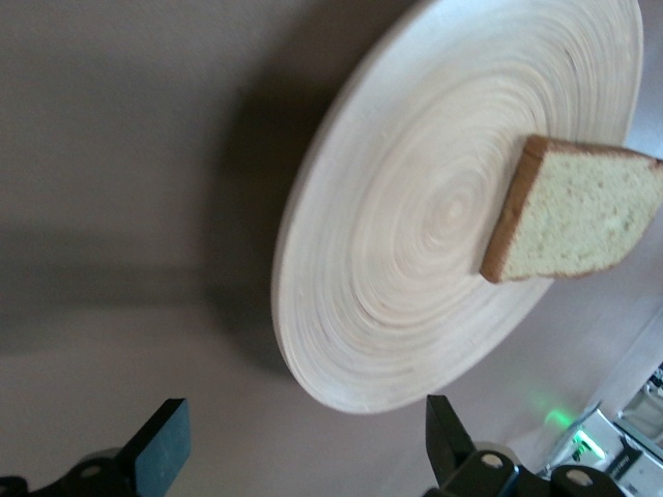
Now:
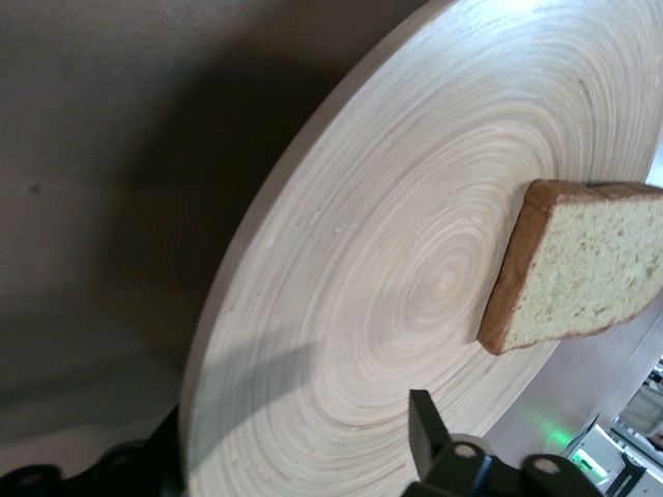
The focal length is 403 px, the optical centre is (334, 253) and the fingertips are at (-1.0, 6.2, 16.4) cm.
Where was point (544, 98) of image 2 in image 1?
[536, 62]
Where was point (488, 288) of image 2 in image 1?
[490, 226]
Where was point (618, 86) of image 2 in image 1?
[597, 59]
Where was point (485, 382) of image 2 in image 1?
[484, 313]
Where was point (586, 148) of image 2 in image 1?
[573, 111]
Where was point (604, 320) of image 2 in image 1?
[587, 265]
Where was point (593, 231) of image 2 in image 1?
[577, 179]
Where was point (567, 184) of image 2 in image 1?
[557, 140]
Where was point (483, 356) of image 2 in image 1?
[483, 290]
